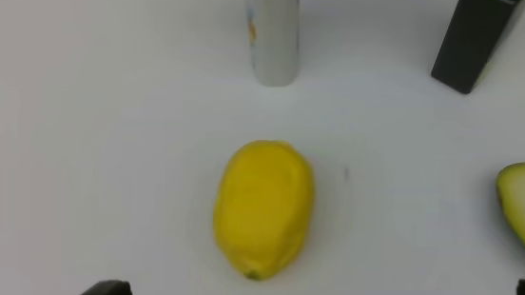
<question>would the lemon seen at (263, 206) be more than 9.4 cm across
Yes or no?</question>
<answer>No</answer>
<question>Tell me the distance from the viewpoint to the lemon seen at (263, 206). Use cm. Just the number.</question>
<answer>32.1</answer>
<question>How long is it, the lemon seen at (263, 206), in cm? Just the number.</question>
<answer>8.1</answer>
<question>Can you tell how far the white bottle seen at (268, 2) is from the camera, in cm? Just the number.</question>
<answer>33.8</answer>
